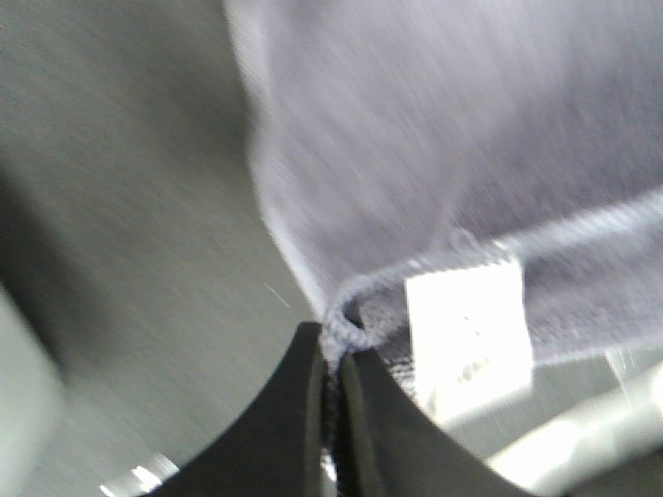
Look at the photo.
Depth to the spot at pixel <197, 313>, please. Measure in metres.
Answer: 0.254
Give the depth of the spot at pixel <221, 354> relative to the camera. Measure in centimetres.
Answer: 26.4
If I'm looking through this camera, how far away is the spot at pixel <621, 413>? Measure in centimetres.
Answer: 29.7
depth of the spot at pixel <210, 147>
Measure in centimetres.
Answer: 22.6
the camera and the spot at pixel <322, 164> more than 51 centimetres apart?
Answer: no
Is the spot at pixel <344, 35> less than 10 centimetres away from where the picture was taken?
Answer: no
